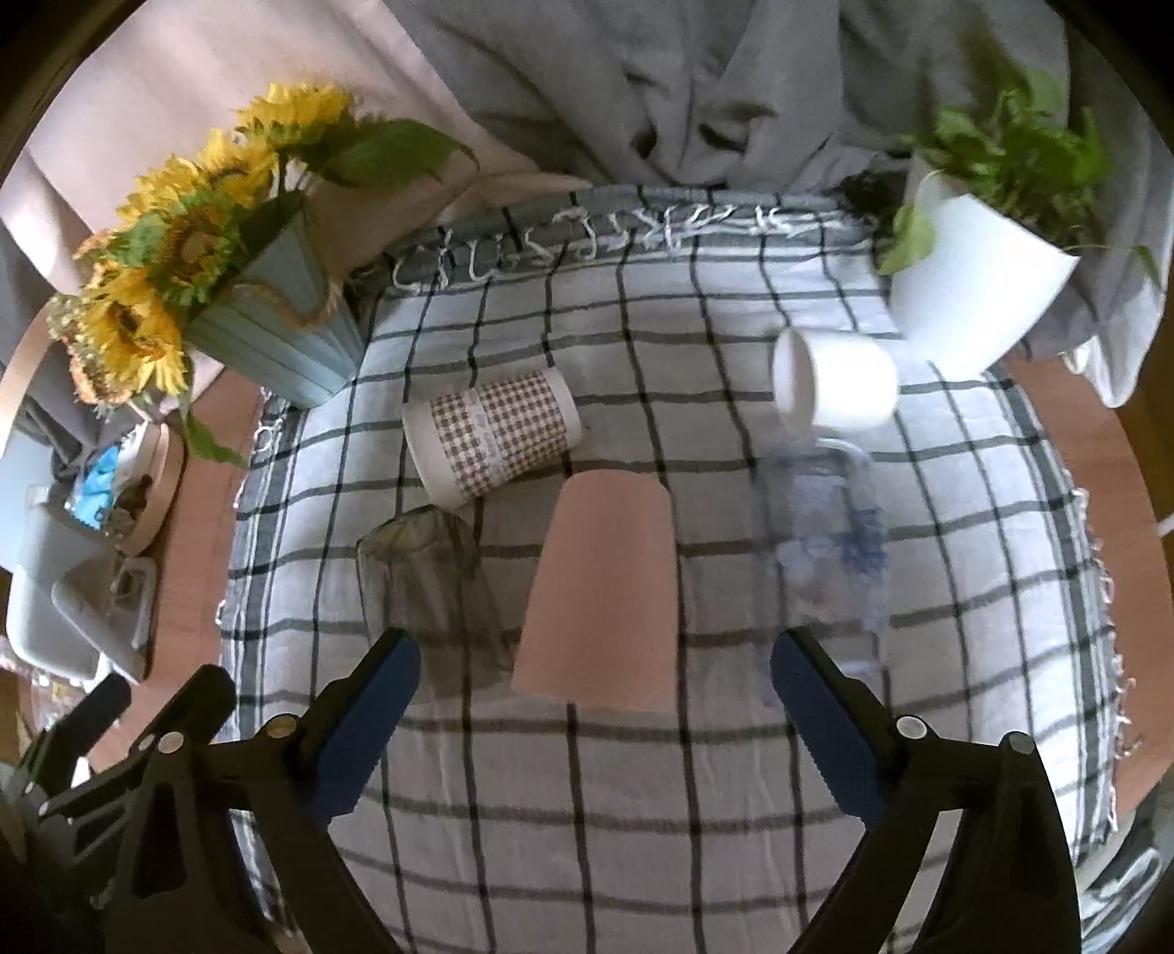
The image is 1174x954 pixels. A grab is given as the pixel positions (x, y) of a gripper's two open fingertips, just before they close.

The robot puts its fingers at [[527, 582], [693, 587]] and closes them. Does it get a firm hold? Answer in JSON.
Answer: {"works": true}

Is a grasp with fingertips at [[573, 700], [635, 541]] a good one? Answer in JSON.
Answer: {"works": false, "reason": "finger_hits_object"}

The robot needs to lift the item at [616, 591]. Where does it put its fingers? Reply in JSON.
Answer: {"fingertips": [[520, 590], [699, 593]]}

